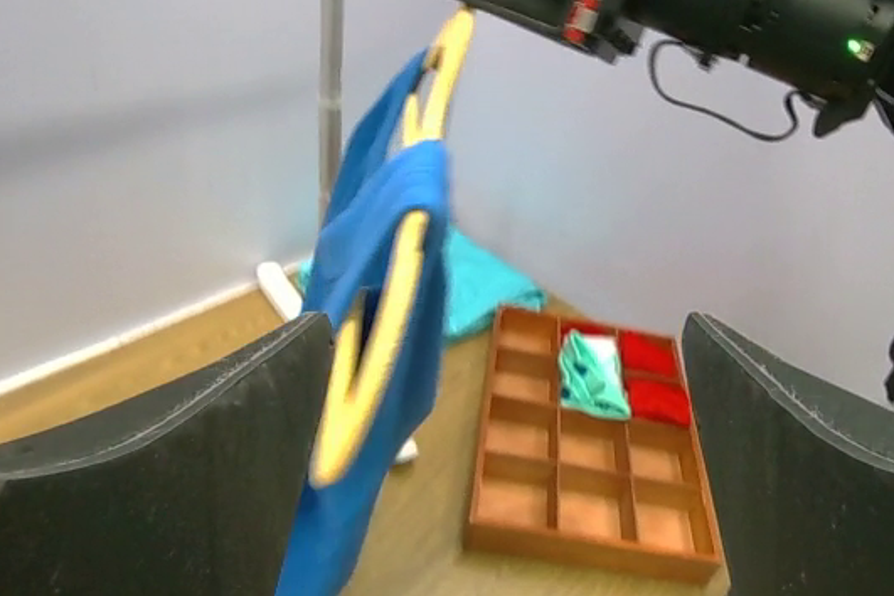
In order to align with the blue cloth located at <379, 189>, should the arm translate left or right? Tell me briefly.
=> Should be left.
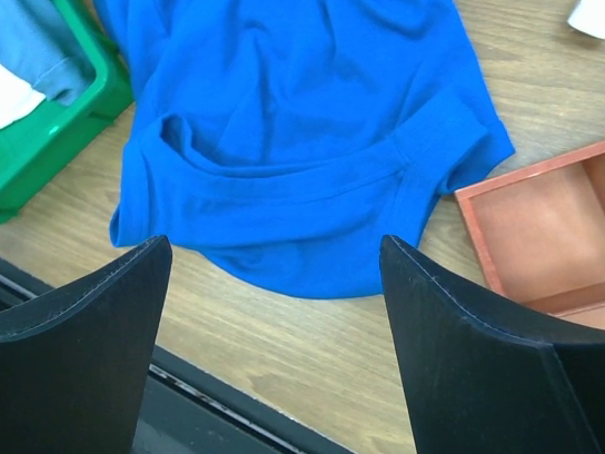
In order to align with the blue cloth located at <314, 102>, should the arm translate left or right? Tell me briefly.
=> Should be right.
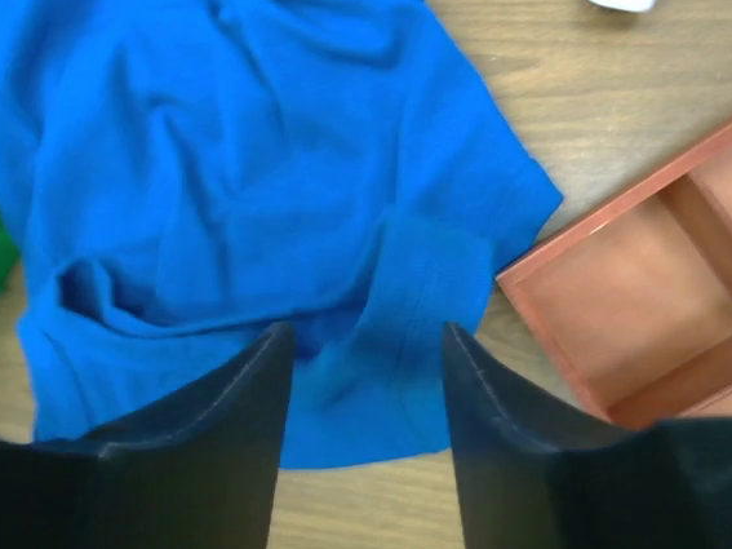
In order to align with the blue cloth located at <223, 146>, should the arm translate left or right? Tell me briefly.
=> Should be left.
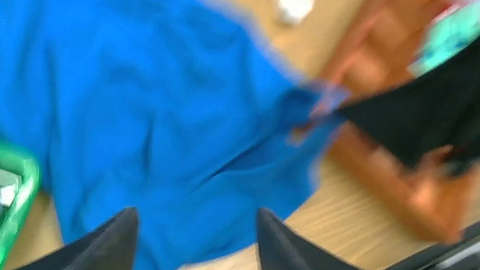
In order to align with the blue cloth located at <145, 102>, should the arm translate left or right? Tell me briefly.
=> Should be left.
